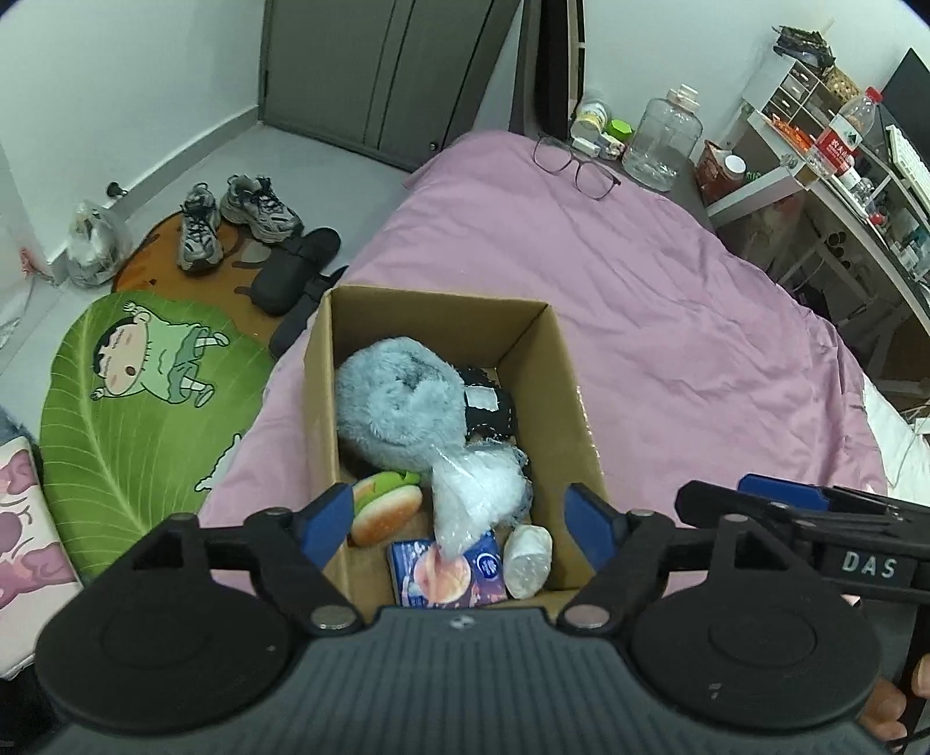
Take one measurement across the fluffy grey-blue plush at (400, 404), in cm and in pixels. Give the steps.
True size ≈ 8.4 cm
Endpoints: (398, 337), (403, 470)
Apparent size = √((403 - 398)² + (470 - 337)²) = 133 px
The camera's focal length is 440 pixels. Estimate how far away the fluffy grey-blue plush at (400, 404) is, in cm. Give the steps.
Depth = focal length · true size / apparent size = 440 · 8.4 / 133 = 27.8 cm
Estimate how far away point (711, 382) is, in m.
0.446
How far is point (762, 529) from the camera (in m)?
0.078
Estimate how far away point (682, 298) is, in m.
0.513
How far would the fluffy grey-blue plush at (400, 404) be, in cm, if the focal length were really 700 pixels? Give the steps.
Depth = focal length · true size / apparent size = 700 · 8.4 / 133 = 44.2 cm
